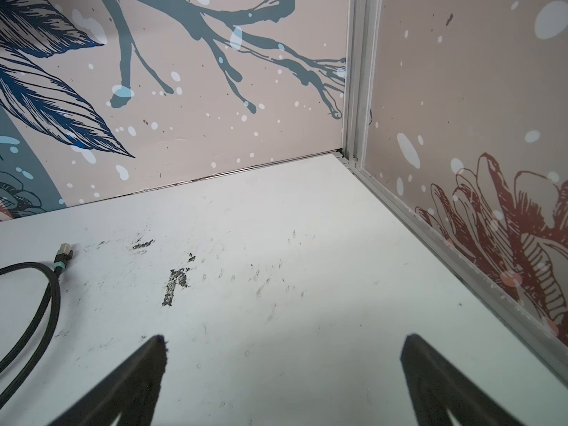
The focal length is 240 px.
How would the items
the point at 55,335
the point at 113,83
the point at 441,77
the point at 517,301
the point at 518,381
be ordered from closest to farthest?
the point at 518,381
the point at 55,335
the point at 517,301
the point at 441,77
the point at 113,83

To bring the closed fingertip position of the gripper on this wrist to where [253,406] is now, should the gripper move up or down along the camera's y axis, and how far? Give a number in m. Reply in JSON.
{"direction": "down", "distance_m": 0.082}

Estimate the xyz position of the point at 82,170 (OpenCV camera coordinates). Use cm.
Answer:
(-36.2, -7.1, 42.9)

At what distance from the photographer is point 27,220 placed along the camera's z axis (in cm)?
38.9

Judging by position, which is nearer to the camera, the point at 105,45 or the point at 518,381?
the point at 518,381

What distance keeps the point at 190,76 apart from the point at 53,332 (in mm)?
368

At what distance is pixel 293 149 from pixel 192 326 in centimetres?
37.5

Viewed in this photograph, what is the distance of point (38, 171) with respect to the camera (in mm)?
413

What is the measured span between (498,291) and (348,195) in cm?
20.5

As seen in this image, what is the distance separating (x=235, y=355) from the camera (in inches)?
8.01

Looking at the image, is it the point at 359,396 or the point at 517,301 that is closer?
the point at 359,396

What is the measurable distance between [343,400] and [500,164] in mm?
261

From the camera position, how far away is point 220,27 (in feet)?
1.23

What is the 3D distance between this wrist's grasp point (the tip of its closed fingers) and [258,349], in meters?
0.13

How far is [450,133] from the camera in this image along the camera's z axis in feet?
0.97

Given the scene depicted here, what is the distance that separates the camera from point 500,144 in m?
0.24

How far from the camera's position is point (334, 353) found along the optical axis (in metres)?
0.20

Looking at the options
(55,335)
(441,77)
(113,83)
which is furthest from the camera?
(113,83)

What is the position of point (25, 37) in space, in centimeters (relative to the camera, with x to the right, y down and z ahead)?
(-35.9, -22.9, 33.0)

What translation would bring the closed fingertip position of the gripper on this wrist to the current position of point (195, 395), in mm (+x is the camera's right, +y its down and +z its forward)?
(-67, 80, 88)

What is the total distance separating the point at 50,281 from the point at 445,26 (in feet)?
1.68

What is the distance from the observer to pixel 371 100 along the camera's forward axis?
0.44 metres

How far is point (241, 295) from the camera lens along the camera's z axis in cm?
24.8

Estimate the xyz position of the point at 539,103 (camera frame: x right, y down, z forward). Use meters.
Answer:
(0.220, -0.088, 0.203)

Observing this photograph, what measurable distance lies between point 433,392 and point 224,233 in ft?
0.92

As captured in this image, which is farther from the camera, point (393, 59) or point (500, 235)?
point (393, 59)

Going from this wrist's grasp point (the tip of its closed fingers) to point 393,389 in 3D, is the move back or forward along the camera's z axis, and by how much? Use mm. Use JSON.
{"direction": "forward", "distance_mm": 80}
